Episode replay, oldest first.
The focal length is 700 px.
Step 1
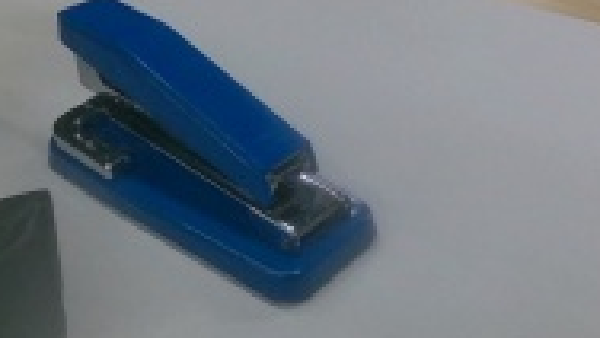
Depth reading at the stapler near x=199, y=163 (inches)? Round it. 9 inches.
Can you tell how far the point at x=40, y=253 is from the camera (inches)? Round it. 3 inches.
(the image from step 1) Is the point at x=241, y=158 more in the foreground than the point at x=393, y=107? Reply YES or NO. YES.
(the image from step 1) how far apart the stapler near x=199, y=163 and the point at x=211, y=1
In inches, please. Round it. 8 inches.
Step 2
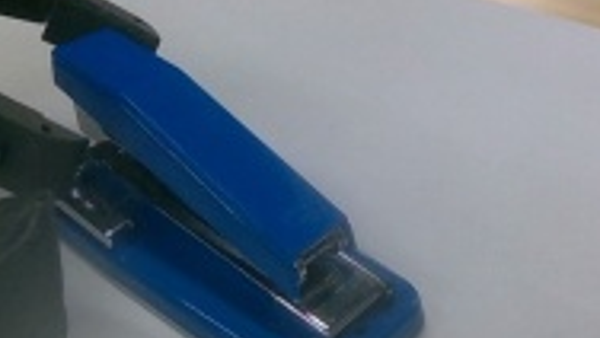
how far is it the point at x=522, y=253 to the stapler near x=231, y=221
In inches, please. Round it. 4 inches.
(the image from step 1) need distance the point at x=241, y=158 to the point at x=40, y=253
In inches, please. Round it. 5 inches.
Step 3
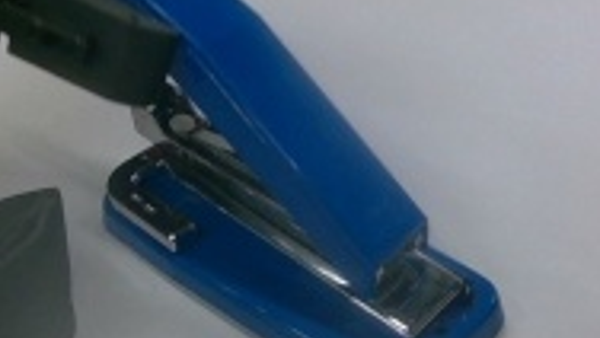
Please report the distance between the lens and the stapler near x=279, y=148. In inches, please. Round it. 7 inches.
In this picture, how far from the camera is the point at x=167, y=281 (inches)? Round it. 8 inches.
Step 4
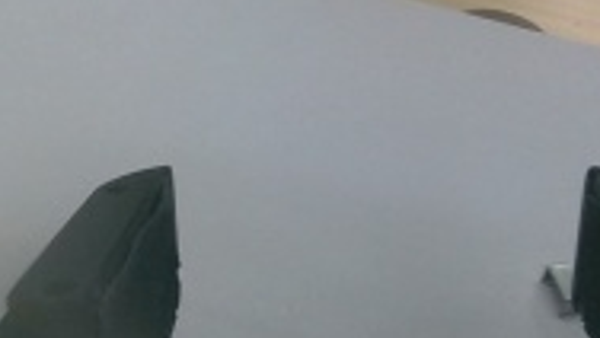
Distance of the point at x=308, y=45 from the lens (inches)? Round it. 11 inches.
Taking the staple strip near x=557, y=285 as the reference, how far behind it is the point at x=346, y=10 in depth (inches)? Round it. 4 inches.
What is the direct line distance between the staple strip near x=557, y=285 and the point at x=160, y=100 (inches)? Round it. 6 inches.
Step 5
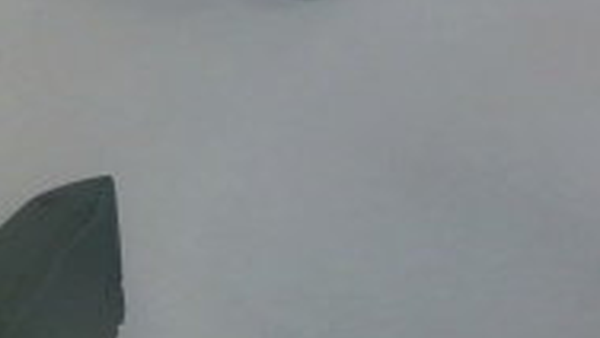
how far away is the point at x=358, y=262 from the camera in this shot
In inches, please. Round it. 6 inches.
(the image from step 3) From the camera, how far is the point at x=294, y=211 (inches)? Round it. 7 inches.
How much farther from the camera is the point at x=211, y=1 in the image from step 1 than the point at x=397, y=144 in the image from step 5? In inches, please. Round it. 9 inches.
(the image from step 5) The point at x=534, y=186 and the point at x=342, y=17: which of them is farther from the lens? The point at x=342, y=17.
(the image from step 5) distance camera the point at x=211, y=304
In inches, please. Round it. 6 inches.
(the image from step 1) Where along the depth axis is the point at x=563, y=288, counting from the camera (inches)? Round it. 9 inches.
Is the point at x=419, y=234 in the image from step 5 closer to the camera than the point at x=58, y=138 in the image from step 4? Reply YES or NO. YES.
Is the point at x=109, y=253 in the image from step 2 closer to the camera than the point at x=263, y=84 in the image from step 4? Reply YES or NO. YES.
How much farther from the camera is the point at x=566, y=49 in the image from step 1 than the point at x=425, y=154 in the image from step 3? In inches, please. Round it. 4 inches.
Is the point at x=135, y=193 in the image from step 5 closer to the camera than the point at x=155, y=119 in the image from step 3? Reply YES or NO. YES.
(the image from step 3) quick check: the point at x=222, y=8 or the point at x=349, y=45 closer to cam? The point at x=222, y=8.
